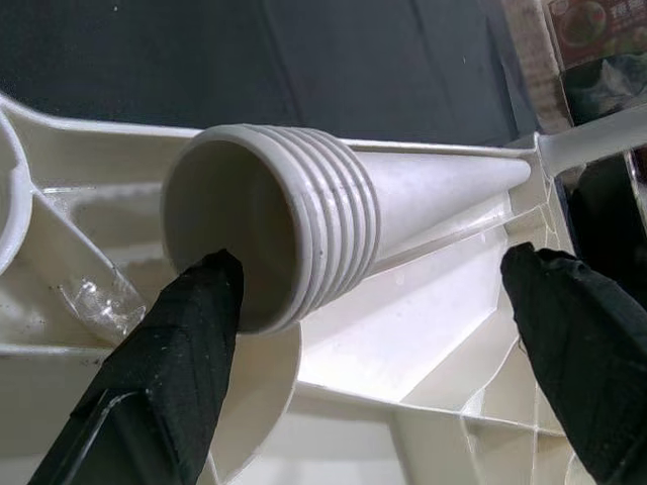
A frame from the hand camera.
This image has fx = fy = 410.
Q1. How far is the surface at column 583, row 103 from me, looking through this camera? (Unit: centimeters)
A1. 91.4

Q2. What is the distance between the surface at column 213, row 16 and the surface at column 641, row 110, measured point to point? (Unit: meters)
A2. 0.366

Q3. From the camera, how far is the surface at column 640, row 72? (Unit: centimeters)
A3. 86.4

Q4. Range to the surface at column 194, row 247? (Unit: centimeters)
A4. 10.1

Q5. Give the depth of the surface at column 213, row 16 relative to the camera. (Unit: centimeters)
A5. 17.1

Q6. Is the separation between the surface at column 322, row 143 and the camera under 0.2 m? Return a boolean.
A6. True

